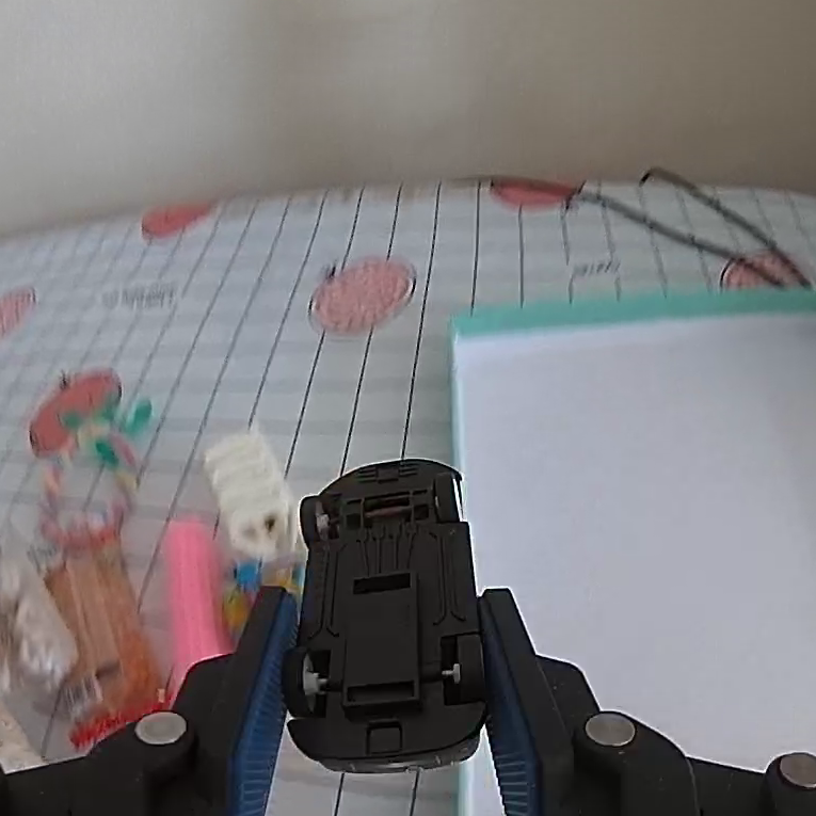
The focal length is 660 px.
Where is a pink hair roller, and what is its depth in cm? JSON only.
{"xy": [194, 597], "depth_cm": 27.0}
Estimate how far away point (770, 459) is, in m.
0.276
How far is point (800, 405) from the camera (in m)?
0.288
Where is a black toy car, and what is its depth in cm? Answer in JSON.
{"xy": [387, 609], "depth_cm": 11.4}
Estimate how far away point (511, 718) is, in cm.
8.9
